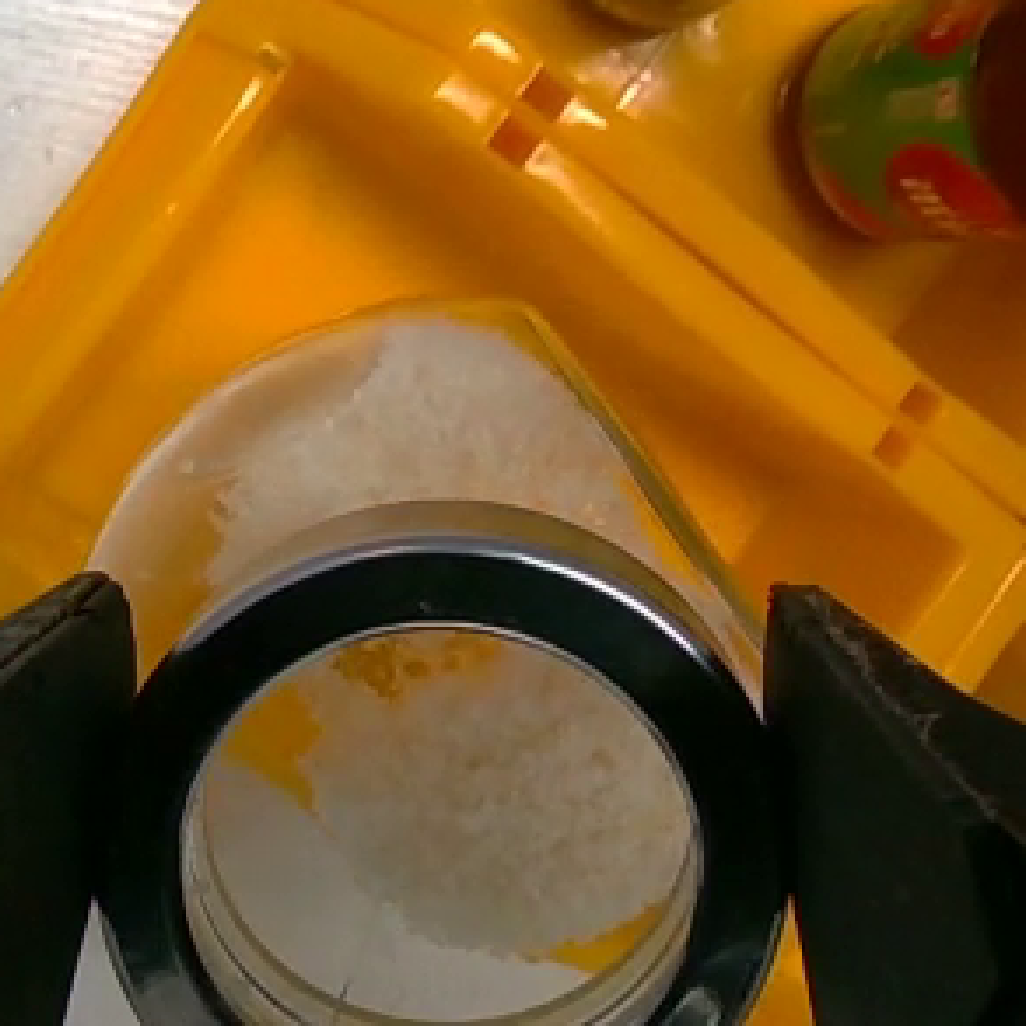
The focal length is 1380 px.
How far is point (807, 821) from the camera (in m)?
0.127
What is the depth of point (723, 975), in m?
0.128
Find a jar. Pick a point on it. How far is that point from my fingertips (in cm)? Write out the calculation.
Where the fingertips would meet: at (445, 612), depth ≈ 14.9 cm
Jar: at (439, 863), depth ≈ 14.4 cm
Ahead = object depth - fingertip depth = 14.4 - 14.9 = -0.5 cm
Right of the fingertips ≈ -0.1 cm
Down from the fingertips ≈ 2.6 cm
Total distance = √(ahead² + right² + down²) = √((-0.5)² + (-0.1)² + 2.6²) = 2.6 cm
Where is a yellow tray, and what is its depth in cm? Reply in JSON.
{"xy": [908, 428], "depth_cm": 24.9}
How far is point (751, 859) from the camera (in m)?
0.126
